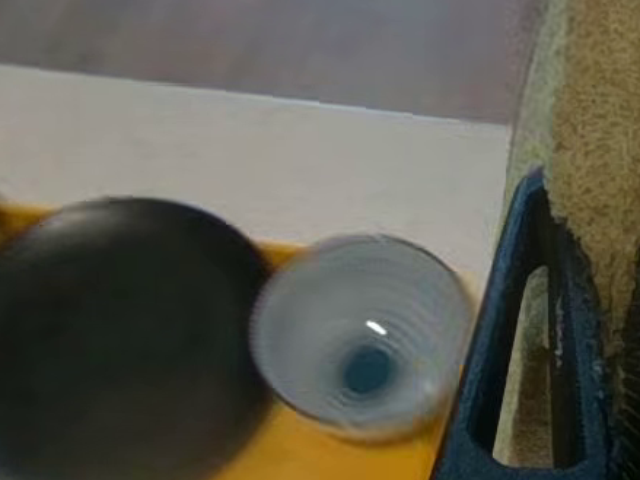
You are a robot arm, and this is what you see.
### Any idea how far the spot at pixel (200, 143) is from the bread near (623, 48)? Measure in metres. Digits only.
0.569

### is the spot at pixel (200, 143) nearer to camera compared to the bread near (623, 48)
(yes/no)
No

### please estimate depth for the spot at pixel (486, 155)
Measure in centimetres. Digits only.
63.3

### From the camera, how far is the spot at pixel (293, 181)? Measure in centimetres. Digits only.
63.7

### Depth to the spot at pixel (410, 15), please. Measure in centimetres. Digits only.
194.7

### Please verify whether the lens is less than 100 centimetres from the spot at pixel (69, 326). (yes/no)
Yes

